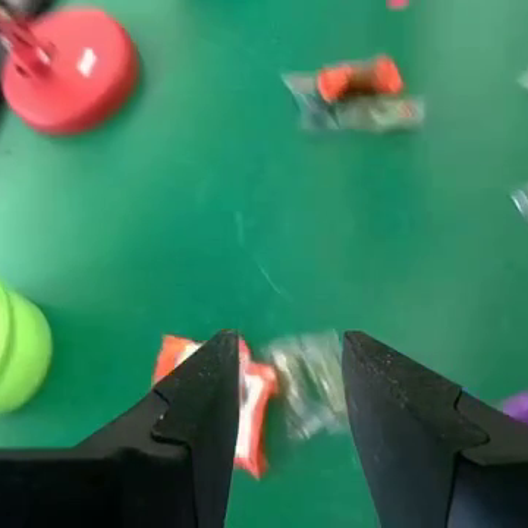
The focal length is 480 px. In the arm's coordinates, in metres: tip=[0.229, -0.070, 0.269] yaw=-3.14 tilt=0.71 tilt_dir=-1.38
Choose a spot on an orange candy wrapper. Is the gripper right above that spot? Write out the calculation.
Orange candy wrapper: at (255, 374)
Where the gripper would land: (320, 412)
Offset right in the image ≈ -0.048 m
Offset up in the image ≈ 0.029 m
Image right, in the arm's axes = (cos(yaw), sin(yaw)) = (cos(-3.14), sin(-3.14)) = (-1.000, -0.002)
Image up, in the arm's axes = (-sin(yaw), cos(yaw)) = (0.002, -1.000)
Move = offset right × image right + offset up × image up = -0.048 × (-1.000, -0.002) + 0.029 × (0.002, -1.000) = (0.048, -0.029) m
Goal = tip + move = (0.229, -0.070) + (0.048, -0.029) = (0.277, -0.099) m
Distance to move = √(0.048² + (-0.029)²) = 0.056 m
Lined up (within 0.02 m)? 0.056 ≥ 0.02, so no
